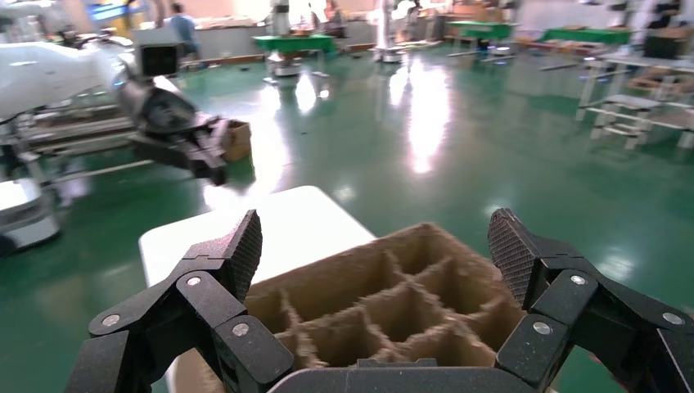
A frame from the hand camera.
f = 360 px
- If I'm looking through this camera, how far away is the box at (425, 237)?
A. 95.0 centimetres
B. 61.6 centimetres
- B
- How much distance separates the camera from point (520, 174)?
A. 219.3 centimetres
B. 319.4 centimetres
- B
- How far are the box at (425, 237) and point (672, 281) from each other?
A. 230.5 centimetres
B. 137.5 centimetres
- A
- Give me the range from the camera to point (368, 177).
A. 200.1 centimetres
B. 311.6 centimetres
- B
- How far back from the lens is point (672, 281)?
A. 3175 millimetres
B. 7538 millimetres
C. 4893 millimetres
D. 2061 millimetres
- D
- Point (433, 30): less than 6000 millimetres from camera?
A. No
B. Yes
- A
